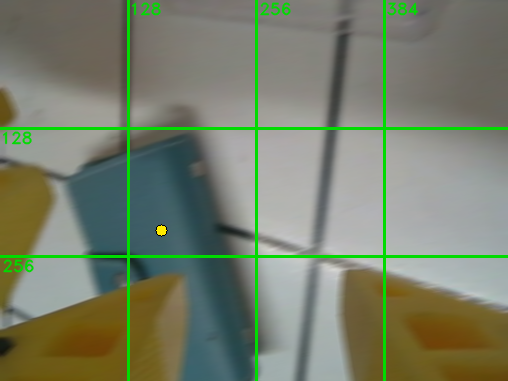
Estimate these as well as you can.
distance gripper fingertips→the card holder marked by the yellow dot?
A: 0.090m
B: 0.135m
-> A
